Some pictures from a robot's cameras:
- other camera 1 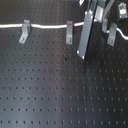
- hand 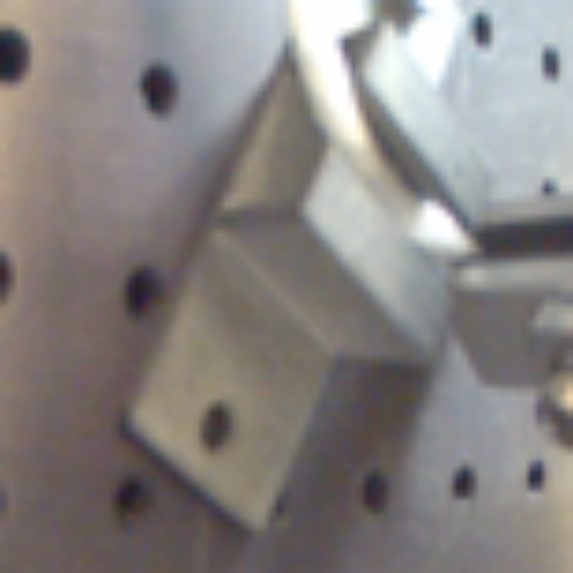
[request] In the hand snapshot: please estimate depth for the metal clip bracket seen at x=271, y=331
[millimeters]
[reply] 128 mm.
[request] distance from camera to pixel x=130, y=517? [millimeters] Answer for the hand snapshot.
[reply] 124 mm.
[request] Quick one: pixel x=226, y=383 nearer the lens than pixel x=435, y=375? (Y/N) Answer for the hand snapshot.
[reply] Y.
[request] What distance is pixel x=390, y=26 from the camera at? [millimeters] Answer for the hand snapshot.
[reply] 111 mm.
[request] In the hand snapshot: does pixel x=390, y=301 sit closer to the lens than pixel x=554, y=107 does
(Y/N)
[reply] Y.
